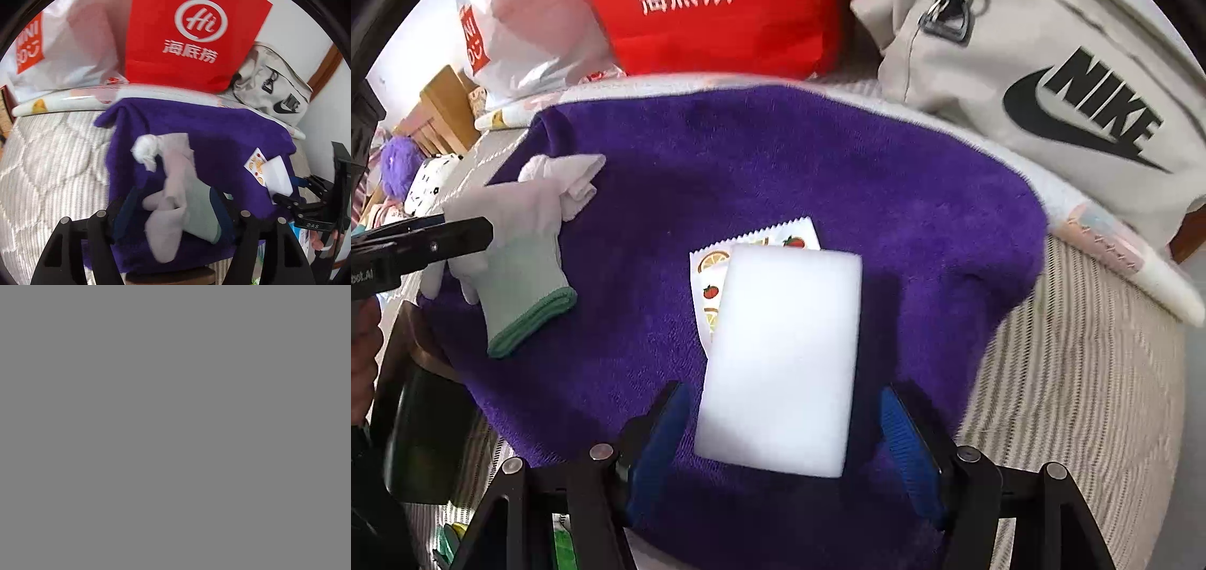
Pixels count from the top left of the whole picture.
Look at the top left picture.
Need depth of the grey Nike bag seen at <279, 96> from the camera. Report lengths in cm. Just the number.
24.0

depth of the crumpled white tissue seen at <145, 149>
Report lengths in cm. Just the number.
15.3

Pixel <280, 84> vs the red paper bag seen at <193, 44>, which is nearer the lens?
red paper bag seen at <193, 44>

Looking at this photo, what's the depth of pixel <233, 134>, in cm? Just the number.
22.5

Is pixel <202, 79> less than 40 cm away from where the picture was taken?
yes

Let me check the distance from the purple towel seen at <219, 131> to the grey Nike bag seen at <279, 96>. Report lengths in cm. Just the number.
21.6

